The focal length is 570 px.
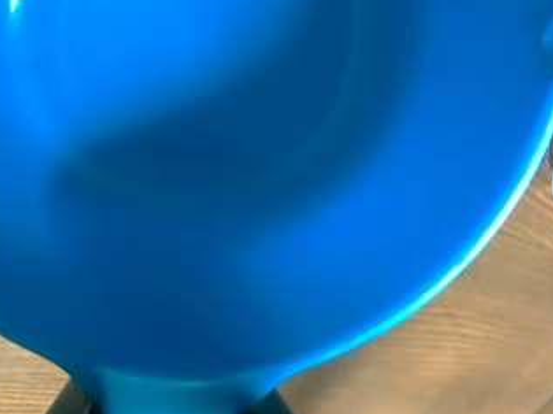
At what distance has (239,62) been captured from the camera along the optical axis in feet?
0.336

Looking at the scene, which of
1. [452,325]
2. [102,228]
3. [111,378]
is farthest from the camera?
[452,325]

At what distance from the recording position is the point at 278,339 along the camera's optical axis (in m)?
0.079

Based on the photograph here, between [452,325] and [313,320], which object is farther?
[452,325]

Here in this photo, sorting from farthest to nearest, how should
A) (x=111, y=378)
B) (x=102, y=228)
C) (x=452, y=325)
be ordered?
(x=452, y=325) → (x=102, y=228) → (x=111, y=378)

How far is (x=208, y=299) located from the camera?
0.086 metres

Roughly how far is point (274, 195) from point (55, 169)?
0.126 feet

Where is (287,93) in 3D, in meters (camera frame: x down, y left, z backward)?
(-0.020, -0.002, -0.104)

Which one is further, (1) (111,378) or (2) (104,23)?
(2) (104,23)

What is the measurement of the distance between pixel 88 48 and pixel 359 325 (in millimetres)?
66

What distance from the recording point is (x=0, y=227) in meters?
0.079

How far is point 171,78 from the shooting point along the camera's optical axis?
0.332 ft

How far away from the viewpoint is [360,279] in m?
0.084

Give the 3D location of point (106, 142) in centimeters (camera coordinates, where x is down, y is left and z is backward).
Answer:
(-1.2, 3.1, -10.0)

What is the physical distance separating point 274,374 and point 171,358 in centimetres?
1.4

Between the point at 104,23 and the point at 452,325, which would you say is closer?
the point at 104,23

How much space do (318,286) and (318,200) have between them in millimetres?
17

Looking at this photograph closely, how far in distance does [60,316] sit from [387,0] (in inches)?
2.80

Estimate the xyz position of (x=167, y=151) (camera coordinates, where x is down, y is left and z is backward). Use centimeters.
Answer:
(-1.0, 2.0, -10.2)

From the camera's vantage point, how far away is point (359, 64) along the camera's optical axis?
0.101 m

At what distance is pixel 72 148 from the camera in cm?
9.7

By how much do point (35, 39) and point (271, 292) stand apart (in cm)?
6.0

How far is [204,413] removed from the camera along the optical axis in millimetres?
72
